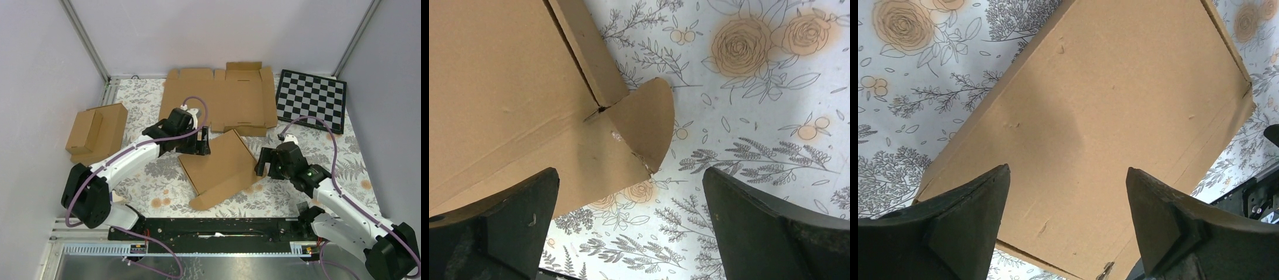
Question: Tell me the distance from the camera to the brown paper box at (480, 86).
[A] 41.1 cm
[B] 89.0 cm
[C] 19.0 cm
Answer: [C] 19.0 cm

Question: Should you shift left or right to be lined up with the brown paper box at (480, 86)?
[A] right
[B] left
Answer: [B] left

